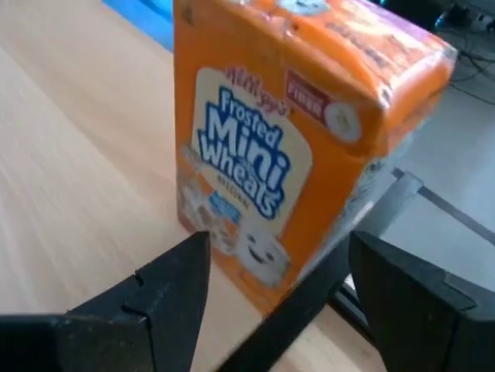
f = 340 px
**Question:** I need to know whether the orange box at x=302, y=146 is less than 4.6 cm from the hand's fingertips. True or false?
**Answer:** true

